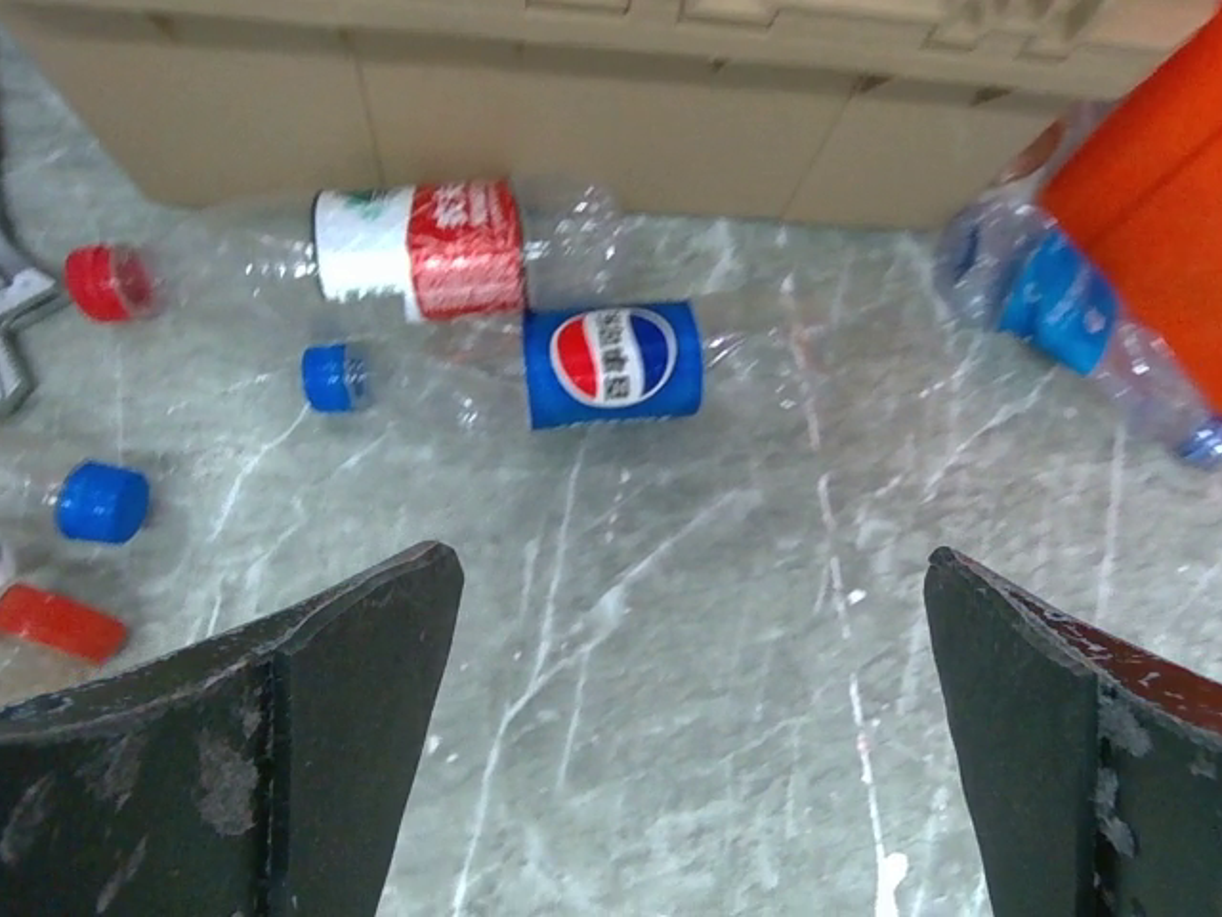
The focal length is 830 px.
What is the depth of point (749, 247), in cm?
45.3
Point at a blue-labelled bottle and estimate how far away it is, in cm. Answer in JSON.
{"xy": [1020, 281], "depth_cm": 44.2}
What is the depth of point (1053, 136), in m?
0.47
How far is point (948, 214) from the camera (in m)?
0.46
